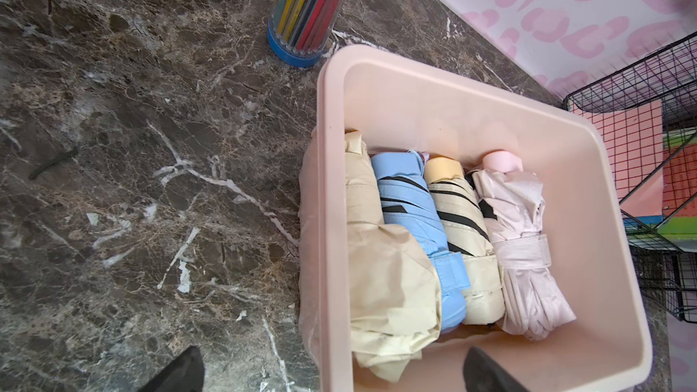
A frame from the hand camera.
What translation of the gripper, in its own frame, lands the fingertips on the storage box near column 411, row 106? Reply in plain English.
To get to the storage box: 62 millimeters right, 61 millimeters up and 160 millimeters forward.
